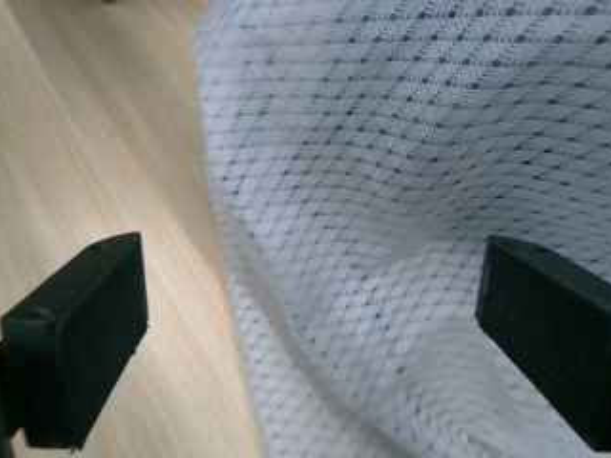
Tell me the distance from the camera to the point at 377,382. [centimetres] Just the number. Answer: 17.0
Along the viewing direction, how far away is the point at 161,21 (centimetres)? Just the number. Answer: 25.7
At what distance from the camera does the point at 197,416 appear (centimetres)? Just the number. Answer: 18.0
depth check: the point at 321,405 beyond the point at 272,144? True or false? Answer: true
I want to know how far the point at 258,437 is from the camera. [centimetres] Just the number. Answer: 17.6
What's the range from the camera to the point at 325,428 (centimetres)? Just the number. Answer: 17.6
